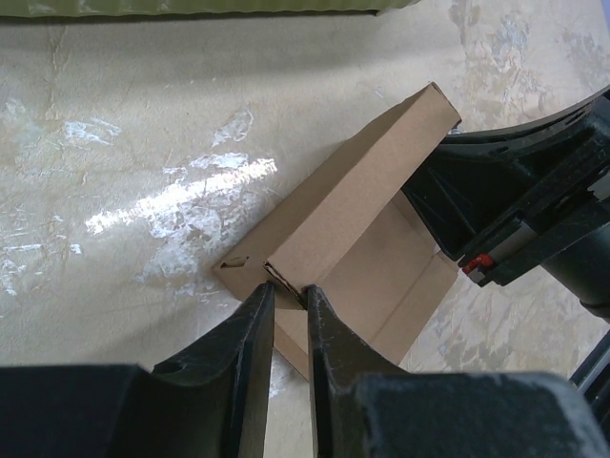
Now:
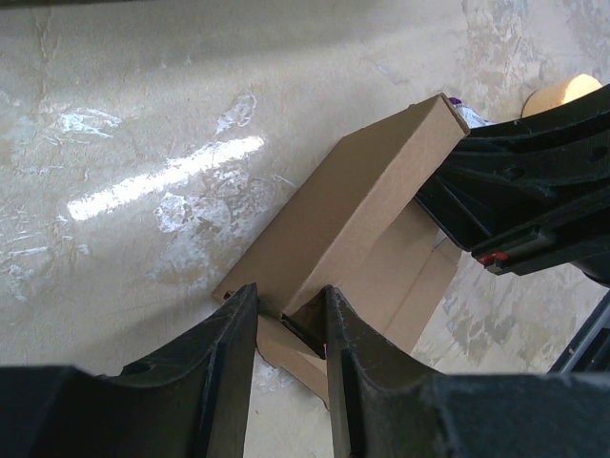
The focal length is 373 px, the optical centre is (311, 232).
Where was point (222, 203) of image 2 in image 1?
[214, 213]
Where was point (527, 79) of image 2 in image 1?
[526, 109]
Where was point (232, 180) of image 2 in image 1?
[224, 191]
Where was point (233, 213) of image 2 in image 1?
[223, 223]
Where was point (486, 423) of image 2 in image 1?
on the gripper
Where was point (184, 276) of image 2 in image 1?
[172, 281]
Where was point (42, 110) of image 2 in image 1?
[48, 117]
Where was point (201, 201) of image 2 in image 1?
[193, 210]
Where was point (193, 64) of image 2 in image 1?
[193, 81]
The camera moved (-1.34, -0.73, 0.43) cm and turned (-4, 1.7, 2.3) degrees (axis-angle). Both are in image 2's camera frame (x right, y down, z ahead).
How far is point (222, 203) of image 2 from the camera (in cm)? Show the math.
Match in image 1: (214, 213)
Lens distortion: small
With the camera's turn undone = (214, 213) rotated by (4, -1.7, -2.3) degrees = (200, 191)
Shift in x = 200 − 222 = -22 px
Pixels from centre = 200 − 311 = -111 px
Depth = (focal length × move right − pixels from centre × move ahead) ÷ shift = (373 × (-1.34) − (-111) × 0.43) ÷ (-22) = (-499.82 − (-47.73)) ÷ (-22) = -452.09 ÷ (-22) = 20.5 cm
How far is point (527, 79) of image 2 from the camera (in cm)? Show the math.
Match in image 1: (526, 109)
Lens distortion: small
With the camera's turn undone = (526, 109) rotated by (4, -1.7, -2.3) degrees = (511, 73)
Shift in x = 511 − 527 = -16 px
Pixels from centre = 511 − 311 = 200 px
Depth = (focal length × move right − pixels from centre × move ahead) ÷ shift = (373 × (-1.34) − 200 × 0.43) ÷ (-16) = (-499.82 − 86) ÷ (-16) = -585.82 ÷ (-16) = 36.6 cm
